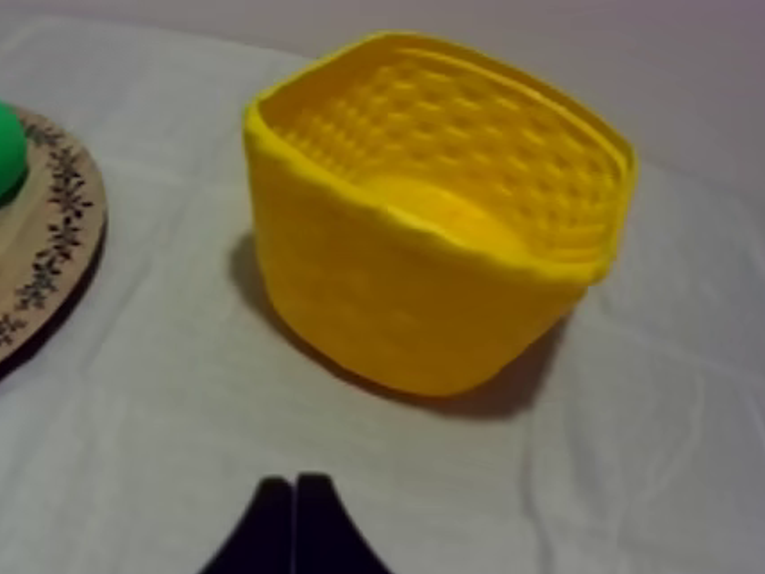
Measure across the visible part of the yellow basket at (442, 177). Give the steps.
Physical span ~ 16.3 cm
Opposite edges: (246, 126), (581, 294)
Span in pixels = sqrt((581 - 246)**2 + (294 - 126)**2) = 375 px
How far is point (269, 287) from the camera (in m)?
0.358
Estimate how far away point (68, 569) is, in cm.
25.4
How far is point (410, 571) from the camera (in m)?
0.286
